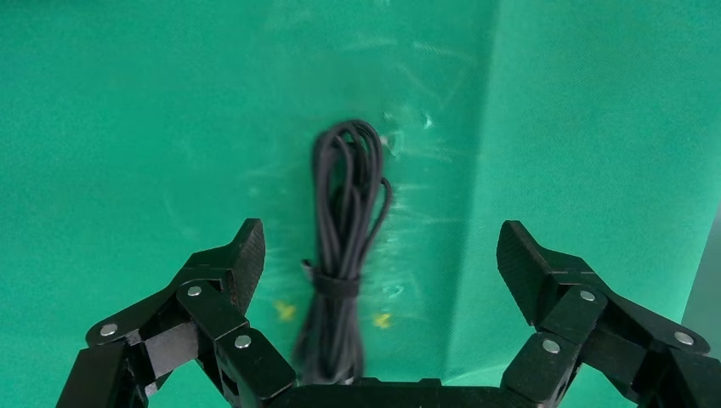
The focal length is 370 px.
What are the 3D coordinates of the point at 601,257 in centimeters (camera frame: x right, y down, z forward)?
(15.1, 3.1, 23.1)

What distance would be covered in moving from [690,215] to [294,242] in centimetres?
24.3

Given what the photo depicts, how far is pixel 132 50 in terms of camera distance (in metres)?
0.206

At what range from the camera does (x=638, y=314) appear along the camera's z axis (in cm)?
9.8

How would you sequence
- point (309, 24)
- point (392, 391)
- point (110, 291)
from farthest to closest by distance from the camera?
point (110, 291)
point (309, 24)
point (392, 391)

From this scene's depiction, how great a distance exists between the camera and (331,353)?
0.235 metres

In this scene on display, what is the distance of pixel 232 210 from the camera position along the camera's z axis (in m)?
0.229

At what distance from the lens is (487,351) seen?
0.250 m

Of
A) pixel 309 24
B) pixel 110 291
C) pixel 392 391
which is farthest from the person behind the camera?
pixel 110 291

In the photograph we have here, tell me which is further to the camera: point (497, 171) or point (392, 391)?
point (497, 171)

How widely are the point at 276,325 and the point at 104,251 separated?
0.121m

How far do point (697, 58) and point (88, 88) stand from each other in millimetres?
341

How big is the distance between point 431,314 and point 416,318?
0.010m

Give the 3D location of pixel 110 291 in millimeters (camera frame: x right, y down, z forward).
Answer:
(-167, 55, 244)

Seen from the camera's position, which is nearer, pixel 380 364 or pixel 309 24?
pixel 309 24

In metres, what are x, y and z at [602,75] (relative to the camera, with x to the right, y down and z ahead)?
(0.134, -0.074, 0.204)

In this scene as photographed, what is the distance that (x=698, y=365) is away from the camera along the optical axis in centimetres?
8.1

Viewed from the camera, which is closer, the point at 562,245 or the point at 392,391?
the point at 392,391

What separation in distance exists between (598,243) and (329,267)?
0.550 feet

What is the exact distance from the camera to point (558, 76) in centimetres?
20.5

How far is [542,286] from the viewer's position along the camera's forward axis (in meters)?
0.120

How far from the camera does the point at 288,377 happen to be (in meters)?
0.075

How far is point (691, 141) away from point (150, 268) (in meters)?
0.339
